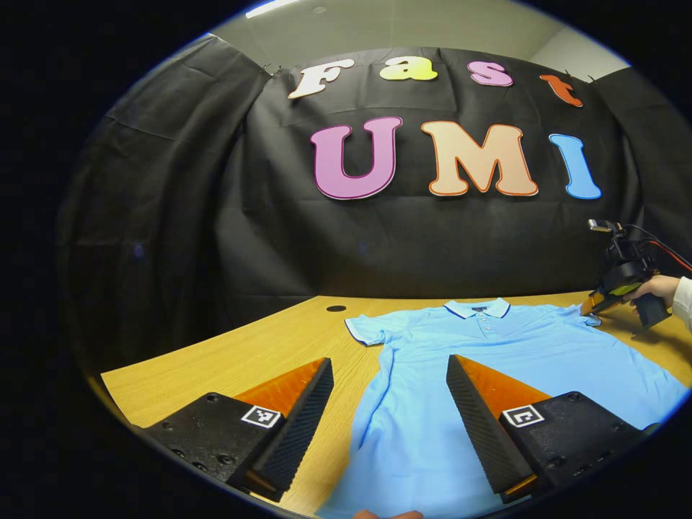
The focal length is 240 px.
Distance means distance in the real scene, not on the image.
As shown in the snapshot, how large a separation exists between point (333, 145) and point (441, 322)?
67.0 centimetres

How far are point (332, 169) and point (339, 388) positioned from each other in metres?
0.666

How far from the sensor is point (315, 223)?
718 mm

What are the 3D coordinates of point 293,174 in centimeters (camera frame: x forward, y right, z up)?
(71.7, -18.6, 32.1)

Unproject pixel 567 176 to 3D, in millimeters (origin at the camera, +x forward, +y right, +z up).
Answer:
(421, 669, 312)

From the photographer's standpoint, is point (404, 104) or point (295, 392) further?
point (404, 104)

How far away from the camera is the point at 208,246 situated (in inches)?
29.78

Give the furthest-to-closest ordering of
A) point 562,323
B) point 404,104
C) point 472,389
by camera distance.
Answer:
point 404,104
point 562,323
point 472,389

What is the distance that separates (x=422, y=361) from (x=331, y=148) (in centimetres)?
71.9

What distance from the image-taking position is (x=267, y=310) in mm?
802

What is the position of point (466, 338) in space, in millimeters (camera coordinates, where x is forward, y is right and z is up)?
(316, 190, -147)

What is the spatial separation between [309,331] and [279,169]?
0.610 metres

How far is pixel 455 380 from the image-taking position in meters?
0.107

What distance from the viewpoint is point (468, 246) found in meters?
0.579

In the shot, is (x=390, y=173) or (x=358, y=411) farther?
(x=390, y=173)

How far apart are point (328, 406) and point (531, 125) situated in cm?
96.1

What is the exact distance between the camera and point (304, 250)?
0.744 metres

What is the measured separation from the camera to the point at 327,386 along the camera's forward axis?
0.125m

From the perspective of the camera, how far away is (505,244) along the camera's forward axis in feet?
1.752

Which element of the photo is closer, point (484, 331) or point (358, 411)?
point (358, 411)

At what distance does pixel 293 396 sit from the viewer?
0.093m

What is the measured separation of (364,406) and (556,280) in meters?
0.683

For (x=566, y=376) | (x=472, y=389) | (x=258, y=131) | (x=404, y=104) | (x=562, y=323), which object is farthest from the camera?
(x=258, y=131)
